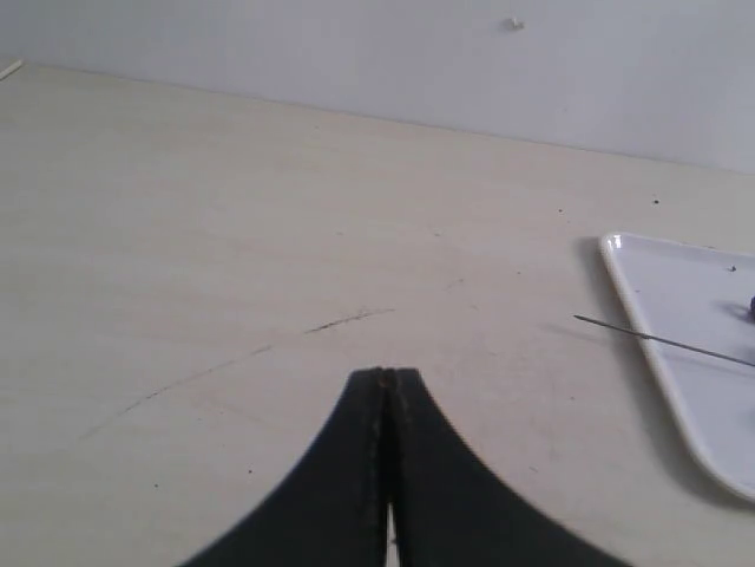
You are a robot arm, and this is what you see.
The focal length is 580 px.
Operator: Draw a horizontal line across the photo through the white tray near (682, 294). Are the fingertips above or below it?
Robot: In the photo, the fingertips are below the white tray near (682, 294).
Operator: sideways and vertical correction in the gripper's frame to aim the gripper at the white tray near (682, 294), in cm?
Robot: Move the gripper 24.6 cm right and 12.3 cm down.
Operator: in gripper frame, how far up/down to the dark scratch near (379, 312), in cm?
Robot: The gripper should go 10.3 cm down.
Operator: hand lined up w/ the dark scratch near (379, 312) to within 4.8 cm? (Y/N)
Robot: N.
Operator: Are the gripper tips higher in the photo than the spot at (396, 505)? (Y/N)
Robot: Y.
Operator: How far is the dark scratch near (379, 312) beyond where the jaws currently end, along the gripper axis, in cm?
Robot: It's 25.8 cm.
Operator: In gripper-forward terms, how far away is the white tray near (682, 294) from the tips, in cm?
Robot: 33.2 cm or so.
